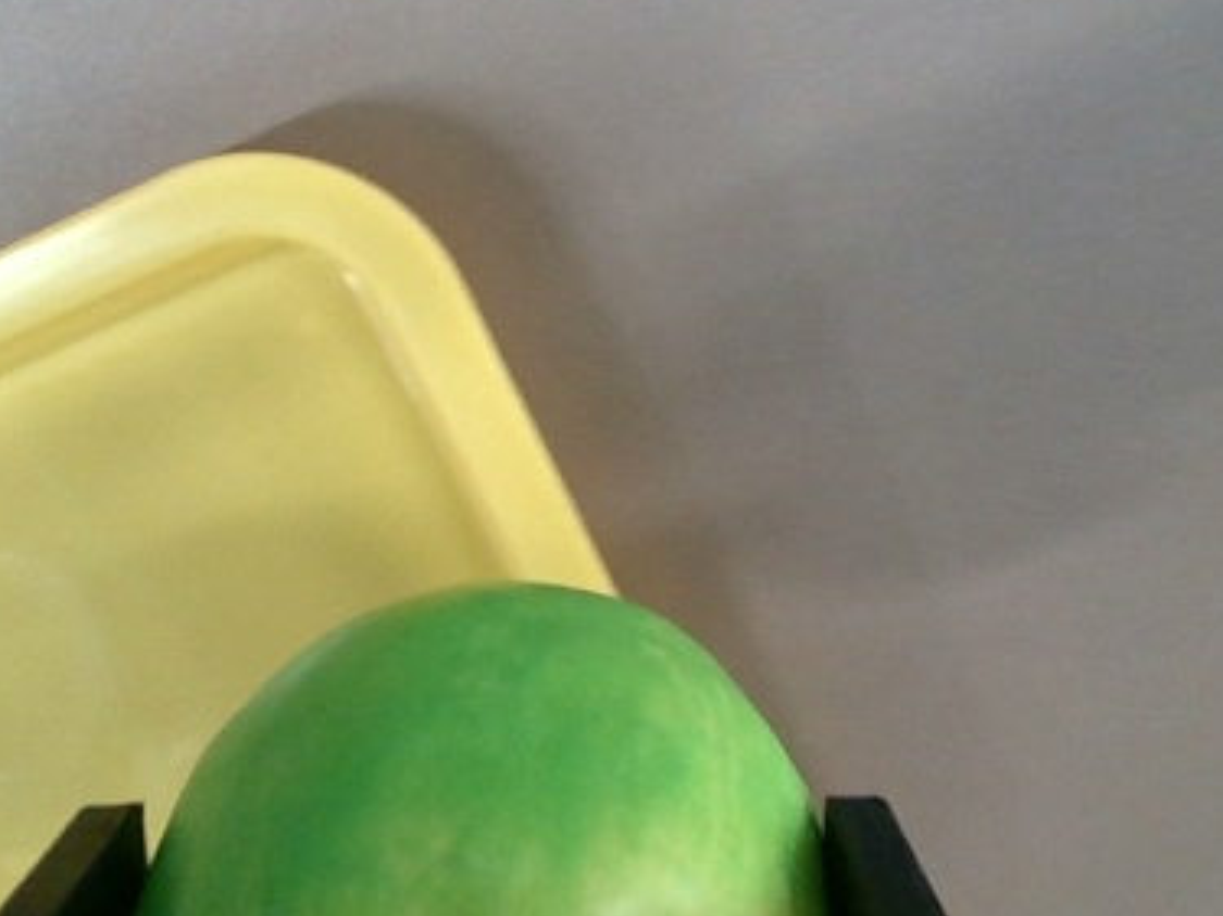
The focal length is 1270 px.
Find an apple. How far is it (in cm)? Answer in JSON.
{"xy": [484, 881], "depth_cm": 11.7}
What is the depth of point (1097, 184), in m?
0.24
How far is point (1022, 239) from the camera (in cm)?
24.3
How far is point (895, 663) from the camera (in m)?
0.28
